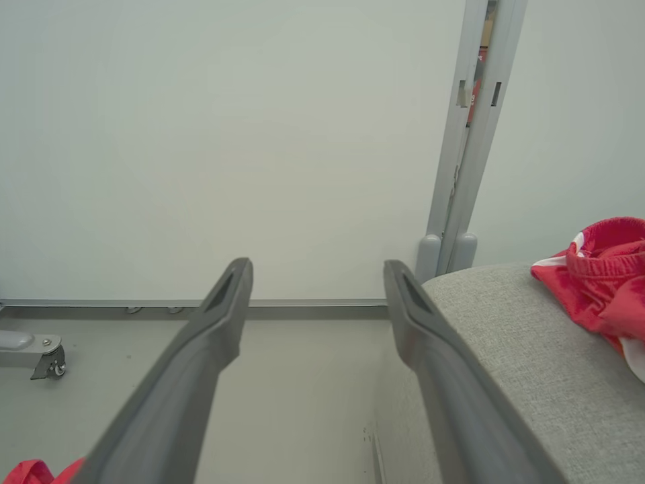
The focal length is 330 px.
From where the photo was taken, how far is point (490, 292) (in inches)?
12.72

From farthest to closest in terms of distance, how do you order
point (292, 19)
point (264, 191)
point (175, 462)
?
point (264, 191), point (292, 19), point (175, 462)

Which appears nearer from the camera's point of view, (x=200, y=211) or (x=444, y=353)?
(x=444, y=353)

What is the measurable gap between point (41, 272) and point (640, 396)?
948mm

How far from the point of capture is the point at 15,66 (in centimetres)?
48.8

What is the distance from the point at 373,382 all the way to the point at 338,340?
0.130 metres

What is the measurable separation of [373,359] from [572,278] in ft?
1.513

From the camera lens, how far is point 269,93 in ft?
1.712

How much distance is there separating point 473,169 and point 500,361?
1.342 ft

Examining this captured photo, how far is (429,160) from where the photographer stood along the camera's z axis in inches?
22.60

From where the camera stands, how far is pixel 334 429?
54.6 centimetres

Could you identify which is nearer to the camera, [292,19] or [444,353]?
[444,353]

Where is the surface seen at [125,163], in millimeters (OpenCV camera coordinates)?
(-345, -138, 567)

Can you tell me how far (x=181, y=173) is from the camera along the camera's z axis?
577 mm

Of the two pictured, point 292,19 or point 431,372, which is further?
point 292,19

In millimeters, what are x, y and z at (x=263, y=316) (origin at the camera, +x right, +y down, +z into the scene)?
(-144, 184, 789)

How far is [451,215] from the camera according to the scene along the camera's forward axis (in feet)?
2.048

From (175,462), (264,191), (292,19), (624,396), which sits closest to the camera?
(175,462)

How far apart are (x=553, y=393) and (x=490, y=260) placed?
0.491 meters

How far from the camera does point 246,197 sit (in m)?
0.601

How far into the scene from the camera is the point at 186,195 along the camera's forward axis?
23.47 inches

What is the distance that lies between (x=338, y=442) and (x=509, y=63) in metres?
0.650

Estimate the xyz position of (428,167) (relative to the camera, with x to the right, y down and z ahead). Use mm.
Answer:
(181, -127, 579)
